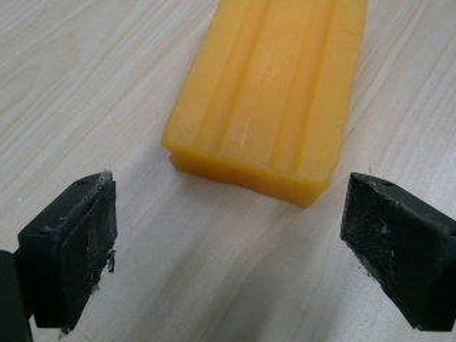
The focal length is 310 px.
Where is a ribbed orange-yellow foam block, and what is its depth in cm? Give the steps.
Location: (255, 127)
Edge pixels: (194, 62), (348, 106)
Span in the image = √((348 − 194)² + (106 − 62)²) = 160 px
True span ≈ 6.8 cm
Depth = focal length × true span ÷ span in the image = 310 × 6.8 ÷ 160 = 13.2 cm
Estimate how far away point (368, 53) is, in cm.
17.3
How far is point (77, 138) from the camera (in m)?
0.17
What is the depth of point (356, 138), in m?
0.15
